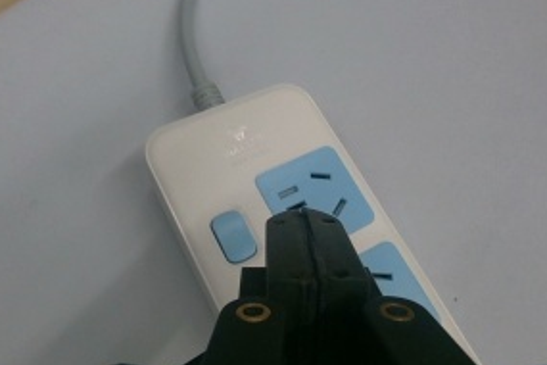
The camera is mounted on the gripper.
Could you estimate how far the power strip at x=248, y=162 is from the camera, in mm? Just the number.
152
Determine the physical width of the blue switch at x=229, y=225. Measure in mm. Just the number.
11
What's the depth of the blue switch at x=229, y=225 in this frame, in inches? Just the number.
5.6
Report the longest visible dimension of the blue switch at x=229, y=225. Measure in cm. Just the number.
1.7
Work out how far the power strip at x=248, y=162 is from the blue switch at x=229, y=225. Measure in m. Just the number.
0.025
